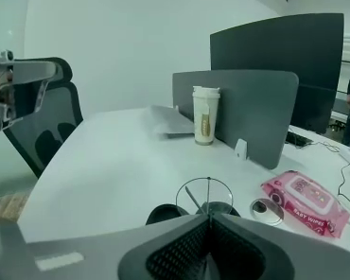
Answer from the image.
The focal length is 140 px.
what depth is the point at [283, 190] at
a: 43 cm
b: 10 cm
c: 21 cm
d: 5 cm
c
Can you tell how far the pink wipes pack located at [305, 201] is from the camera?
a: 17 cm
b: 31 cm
a
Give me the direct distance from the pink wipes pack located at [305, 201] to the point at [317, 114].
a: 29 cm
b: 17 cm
a
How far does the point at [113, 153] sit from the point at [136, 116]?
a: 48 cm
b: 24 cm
a
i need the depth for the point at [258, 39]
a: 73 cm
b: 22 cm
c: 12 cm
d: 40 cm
d
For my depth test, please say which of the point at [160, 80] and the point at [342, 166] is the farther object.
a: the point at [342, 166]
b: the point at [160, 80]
b
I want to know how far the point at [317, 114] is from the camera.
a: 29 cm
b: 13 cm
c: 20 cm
a
